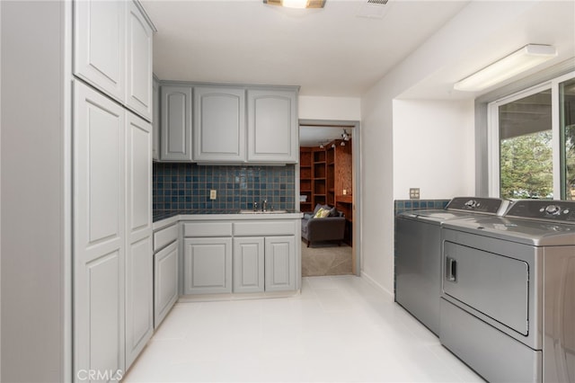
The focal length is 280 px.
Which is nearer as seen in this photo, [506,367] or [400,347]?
[506,367]

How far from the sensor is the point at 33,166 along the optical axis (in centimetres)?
107

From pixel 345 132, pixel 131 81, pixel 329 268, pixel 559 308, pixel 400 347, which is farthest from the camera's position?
pixel 345 132

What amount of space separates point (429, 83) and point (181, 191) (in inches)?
112

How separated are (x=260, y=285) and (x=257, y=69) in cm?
219

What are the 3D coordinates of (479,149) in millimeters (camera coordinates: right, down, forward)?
(1835, -400, 2664)

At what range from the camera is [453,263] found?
1.89 m

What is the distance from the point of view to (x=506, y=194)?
8.27 ft

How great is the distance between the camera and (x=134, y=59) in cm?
170

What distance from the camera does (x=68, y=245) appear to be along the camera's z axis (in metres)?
1.11

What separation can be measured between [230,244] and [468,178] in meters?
2.48

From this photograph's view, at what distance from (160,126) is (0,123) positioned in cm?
202

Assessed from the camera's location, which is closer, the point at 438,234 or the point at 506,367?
the point at 506,367

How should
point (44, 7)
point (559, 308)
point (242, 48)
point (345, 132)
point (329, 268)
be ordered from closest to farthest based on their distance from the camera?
point (44, 7) < point (559, 308) < point (242, 48) < point (329, 268) < point (345, 132)

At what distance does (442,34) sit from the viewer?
201cm

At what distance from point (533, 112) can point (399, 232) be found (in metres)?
1.43

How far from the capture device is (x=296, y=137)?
3207 millimetres

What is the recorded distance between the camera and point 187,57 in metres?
2.50

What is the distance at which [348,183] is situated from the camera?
20.8 ft

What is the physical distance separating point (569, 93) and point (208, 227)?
3097mm

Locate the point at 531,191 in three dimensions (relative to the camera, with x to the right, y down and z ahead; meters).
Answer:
(1.99, 0.00, 2.27)

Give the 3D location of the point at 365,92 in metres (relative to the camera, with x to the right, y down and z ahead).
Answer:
(0.96, -1.23, 3.44)
